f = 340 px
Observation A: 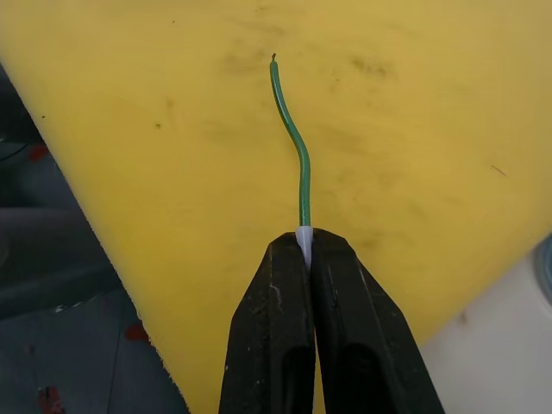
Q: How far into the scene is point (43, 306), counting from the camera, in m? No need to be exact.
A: 0.29 metres
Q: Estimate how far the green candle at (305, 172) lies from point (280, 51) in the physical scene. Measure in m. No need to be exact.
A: 0.06 metres
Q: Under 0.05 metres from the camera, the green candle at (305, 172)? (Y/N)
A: N
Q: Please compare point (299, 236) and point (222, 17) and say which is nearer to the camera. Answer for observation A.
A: point (299, 236)
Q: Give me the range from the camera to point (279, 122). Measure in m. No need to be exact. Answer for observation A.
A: 0.14 metres
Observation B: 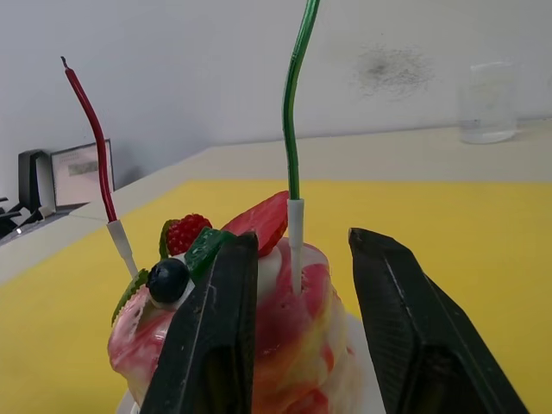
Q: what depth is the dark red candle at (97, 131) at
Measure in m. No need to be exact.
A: 0.14 metres
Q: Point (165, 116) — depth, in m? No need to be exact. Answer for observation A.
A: 0.14 metres
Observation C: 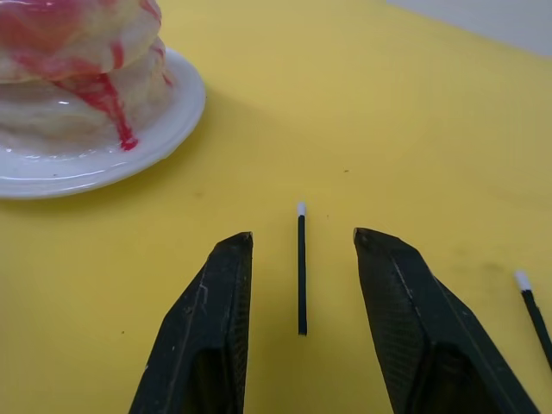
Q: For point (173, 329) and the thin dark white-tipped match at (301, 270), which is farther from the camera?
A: the thin dark white-tipped match at (301, 270)
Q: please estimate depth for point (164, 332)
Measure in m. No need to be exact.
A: 0.06 metres
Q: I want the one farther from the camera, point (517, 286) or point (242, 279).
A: point (517, 286)
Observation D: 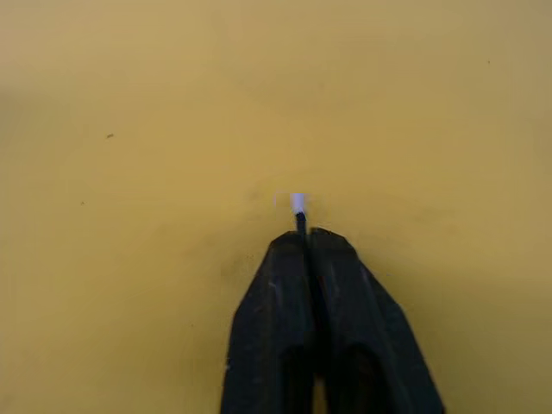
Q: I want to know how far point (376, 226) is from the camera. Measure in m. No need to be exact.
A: 0.11 metres
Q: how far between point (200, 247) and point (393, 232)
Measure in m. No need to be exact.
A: 0.06 metres
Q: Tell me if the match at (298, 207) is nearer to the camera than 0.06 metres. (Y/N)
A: N
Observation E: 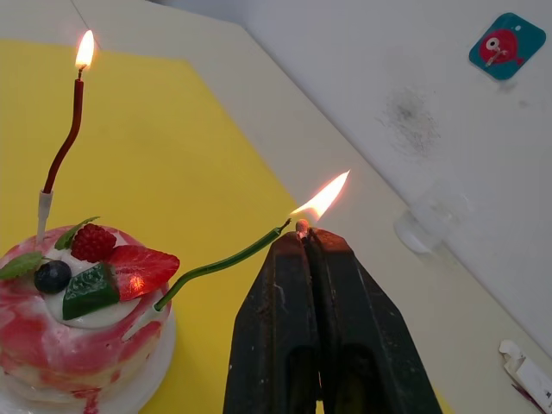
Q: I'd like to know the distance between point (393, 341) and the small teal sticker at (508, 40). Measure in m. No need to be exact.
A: 0.57 metres
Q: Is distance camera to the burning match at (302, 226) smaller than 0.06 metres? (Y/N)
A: N
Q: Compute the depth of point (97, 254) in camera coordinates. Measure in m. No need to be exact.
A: 0.16 metres
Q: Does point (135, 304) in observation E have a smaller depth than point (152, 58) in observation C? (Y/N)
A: N
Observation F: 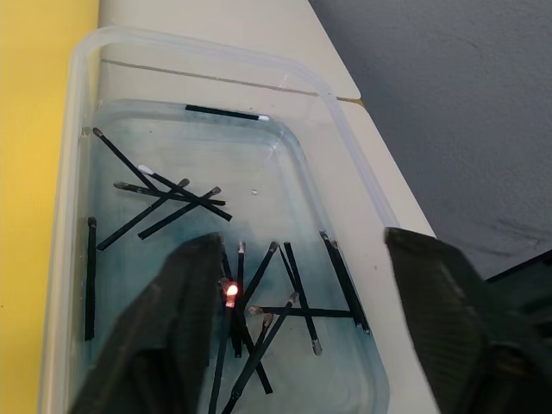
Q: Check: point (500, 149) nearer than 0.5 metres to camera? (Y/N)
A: Y
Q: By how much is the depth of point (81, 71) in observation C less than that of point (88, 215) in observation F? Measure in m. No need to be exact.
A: 0.04 metres
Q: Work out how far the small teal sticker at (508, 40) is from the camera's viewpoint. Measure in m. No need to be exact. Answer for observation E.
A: 0.47 metres
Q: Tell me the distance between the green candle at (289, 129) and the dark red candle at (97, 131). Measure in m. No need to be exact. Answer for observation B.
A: 0.09 metres
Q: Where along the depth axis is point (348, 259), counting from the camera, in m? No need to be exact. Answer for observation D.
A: 0.08 metres
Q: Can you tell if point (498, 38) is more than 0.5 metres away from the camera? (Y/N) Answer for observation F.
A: N
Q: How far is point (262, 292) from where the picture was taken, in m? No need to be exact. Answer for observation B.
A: 0.11 metres
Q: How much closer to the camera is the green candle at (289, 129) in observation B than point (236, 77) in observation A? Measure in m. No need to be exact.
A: 0.04 metres
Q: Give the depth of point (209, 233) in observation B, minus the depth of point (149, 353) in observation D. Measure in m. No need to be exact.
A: 0.03 metres
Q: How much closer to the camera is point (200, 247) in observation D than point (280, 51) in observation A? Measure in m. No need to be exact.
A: 0.05 metres
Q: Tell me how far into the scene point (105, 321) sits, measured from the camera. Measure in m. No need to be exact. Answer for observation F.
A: 0.13 metres
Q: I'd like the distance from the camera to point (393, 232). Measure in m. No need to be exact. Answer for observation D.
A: 0.11 metres
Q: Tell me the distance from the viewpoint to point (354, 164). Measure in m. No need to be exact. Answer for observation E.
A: 0.60 metres
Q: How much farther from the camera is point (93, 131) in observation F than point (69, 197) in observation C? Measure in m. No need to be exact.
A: 0.04 metres
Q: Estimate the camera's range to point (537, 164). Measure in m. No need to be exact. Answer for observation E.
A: 0.47 metres
